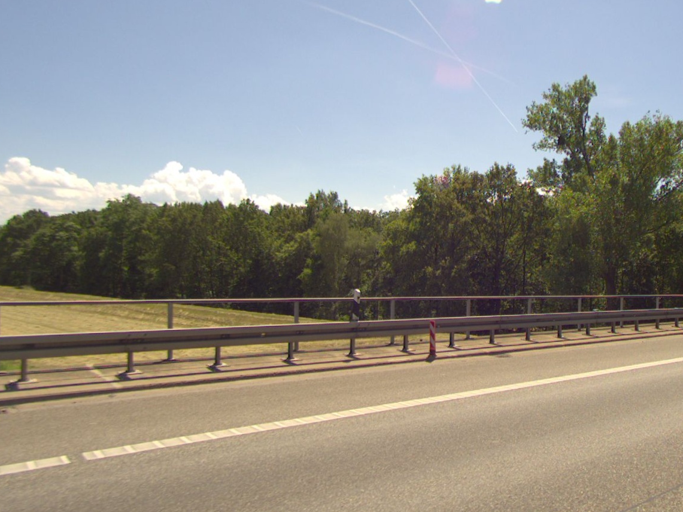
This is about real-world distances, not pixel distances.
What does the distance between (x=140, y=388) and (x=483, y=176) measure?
74044mm

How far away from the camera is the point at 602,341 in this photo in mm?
14451

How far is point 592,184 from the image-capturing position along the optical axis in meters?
64.5

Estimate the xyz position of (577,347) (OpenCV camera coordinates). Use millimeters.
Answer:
(5471, 2045, 13100)

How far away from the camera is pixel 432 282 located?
7639 centimetres

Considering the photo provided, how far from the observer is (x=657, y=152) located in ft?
202

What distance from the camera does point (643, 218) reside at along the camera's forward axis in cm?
6503

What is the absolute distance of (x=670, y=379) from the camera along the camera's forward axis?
8.58m

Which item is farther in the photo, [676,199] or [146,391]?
[676,199]

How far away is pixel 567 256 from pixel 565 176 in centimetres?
1030

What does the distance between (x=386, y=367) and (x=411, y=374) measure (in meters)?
0.89

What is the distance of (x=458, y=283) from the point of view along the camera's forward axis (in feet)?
247

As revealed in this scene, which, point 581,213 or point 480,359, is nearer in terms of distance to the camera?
point 480,359

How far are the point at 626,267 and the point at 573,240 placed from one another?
49.1 feet

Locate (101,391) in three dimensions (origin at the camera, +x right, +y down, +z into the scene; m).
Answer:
(-3.11, 1.73, 8.29)

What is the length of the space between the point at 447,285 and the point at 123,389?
6539 cm

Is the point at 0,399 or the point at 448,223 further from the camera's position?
the point at 448,223

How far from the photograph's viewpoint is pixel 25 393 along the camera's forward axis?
7927mm

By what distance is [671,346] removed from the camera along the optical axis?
13.4 m

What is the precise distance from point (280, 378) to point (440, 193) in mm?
71739

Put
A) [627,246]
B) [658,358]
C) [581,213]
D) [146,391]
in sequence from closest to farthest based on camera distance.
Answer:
[146,391] < [658,358] < [581,213] < [627,246]

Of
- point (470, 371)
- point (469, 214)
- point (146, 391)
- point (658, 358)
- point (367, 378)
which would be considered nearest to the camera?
point (146, 391)

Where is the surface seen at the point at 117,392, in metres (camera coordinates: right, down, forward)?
(-2.91, 1.73, 8.25)
